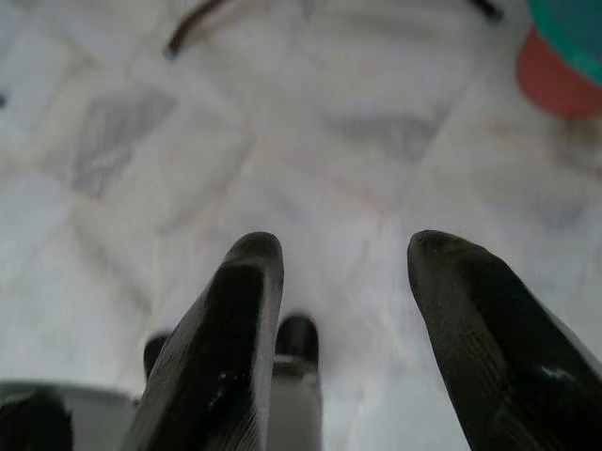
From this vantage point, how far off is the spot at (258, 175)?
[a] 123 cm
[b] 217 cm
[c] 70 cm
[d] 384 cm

c

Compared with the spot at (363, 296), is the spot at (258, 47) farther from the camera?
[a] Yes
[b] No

a

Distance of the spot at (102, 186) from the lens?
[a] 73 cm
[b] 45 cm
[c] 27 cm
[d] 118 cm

a

